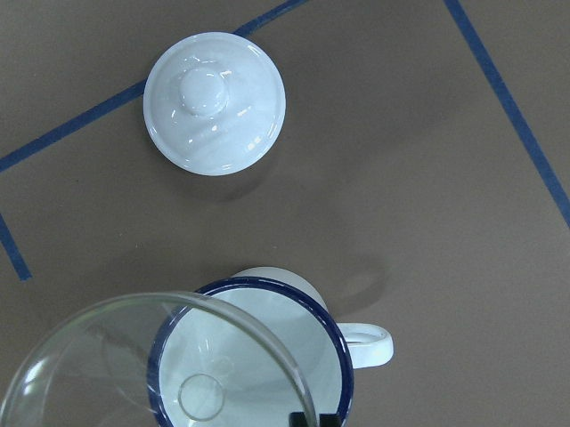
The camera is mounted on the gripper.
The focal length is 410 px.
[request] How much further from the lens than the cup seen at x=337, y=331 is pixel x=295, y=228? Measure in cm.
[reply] 9.6 centimetres farther.
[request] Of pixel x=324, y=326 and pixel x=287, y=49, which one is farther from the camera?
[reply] Pixel x=287, y=49.
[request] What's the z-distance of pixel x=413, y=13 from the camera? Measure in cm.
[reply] Estimated at 31.3 centimetres.
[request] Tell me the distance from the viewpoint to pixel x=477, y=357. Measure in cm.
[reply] I'd estimate 30.9 centimetres.
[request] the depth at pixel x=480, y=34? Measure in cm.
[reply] 31.0 centimetres or so.
